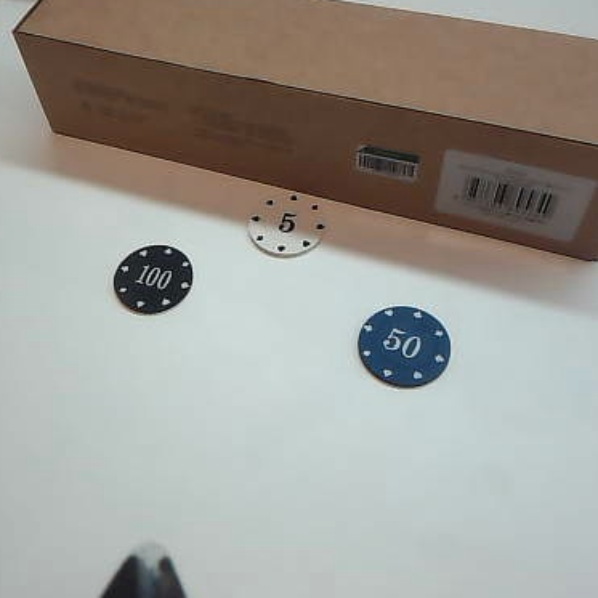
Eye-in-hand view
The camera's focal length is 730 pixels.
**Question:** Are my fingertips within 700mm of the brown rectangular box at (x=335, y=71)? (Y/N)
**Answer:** Y.

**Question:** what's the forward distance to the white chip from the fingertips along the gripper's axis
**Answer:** Around 256mm.

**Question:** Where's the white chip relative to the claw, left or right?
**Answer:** Right.

